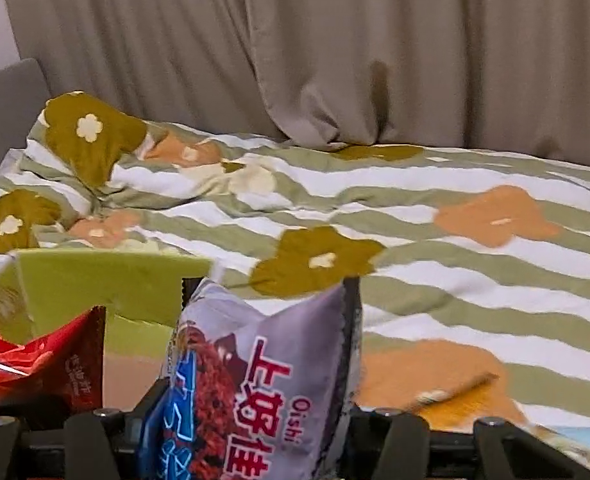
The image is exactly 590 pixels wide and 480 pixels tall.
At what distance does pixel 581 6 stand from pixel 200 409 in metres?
1.403

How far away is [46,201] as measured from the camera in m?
1.092

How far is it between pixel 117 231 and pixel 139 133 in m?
0.322

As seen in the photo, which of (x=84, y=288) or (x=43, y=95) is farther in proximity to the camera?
(x=43, y=95)

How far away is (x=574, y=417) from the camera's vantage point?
559 millimetres

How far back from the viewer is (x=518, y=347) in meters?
0.686

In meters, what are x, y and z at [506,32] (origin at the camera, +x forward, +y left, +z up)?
(1.160, -0.602, 0.587)

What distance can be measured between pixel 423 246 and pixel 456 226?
122 mm

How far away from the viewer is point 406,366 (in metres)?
0.676

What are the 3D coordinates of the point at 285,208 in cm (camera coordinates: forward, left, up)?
(110.6, 2.1, 7.2)

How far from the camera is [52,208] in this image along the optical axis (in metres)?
1.074

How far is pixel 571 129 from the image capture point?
3.970 feet

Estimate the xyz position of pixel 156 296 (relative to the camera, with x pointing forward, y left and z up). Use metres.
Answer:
(0.451, 0.135, -0.055)

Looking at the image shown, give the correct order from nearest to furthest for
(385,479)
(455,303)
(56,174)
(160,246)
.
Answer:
(385,479), (455,303), (160,246), (56,174)

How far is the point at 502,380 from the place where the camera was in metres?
0.634

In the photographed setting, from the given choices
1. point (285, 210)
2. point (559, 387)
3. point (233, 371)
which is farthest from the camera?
point (285, 210)

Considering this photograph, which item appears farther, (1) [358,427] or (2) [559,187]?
(2) [559,187]

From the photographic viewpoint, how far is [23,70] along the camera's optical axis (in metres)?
1.426

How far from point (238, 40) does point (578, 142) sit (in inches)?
41.51

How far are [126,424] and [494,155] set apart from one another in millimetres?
1301

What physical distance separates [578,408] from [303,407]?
658 millimetres

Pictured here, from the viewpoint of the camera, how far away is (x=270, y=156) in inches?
48.86

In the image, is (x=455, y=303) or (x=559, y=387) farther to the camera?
(x=455, y=303)
